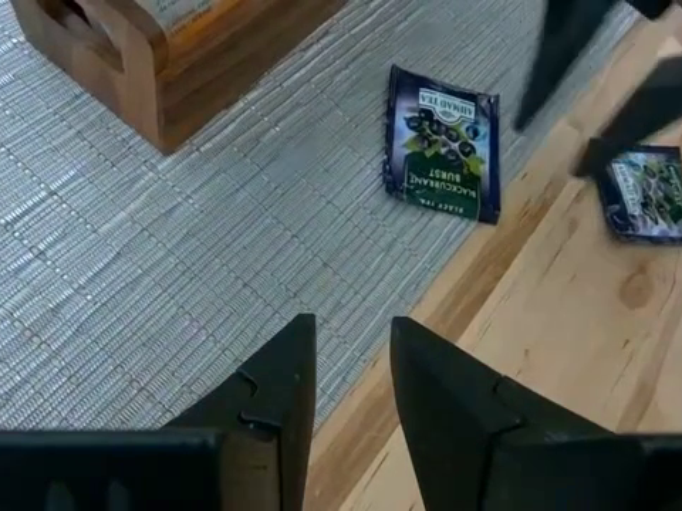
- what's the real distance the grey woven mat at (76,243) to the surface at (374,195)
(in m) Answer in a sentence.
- The segment joining the grey woven mat at (76,243) and the surface at (374,195) has a length of 0.129 m.
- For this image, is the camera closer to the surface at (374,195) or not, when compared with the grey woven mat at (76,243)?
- no
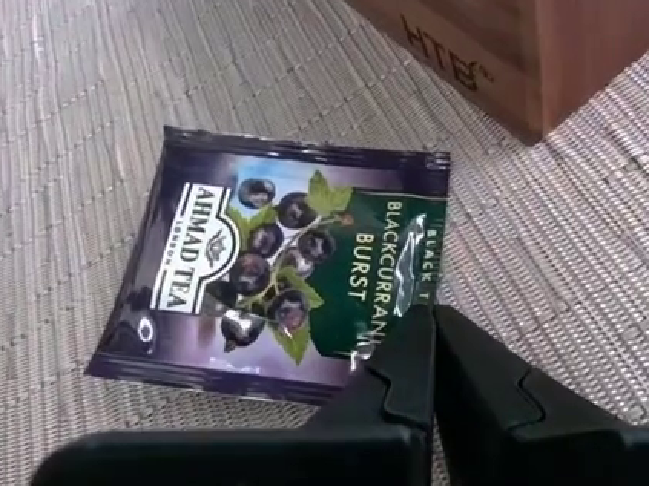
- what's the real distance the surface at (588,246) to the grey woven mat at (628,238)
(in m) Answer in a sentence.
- The segment joining the surface at (588,246) and the grey woven mat at (628,238) has a length of 0.009 m.
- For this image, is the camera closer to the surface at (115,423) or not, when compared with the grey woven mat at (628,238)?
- no
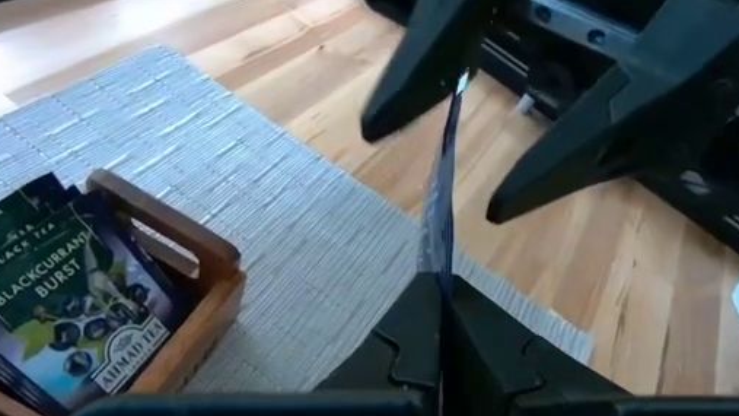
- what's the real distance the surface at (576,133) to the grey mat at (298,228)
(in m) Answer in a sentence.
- The segment joining the surface at (576,133) and the grey mat at (298,228) has a length of 0.203 m.
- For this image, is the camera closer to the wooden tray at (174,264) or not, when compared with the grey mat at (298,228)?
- yes
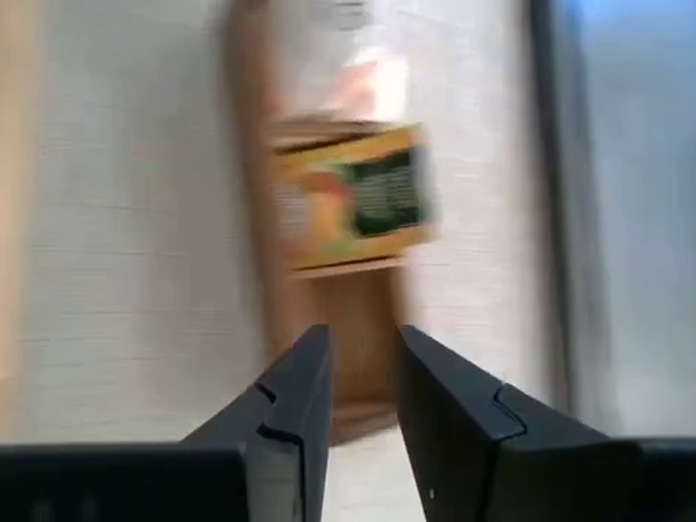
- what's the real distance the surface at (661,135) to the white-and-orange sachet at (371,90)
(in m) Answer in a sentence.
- The segment joining the surface at (661,135) and the white-and-orange sachet at (371,90) has a length of 2.362 m.
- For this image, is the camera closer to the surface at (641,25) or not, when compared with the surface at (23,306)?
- no
